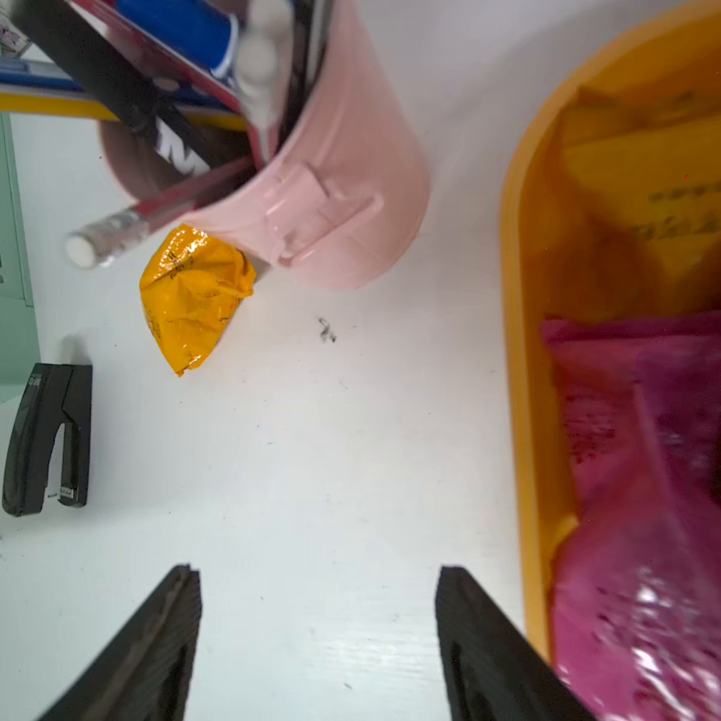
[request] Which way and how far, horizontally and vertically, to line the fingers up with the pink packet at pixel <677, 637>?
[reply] right by 9 cm / down by 2 cm
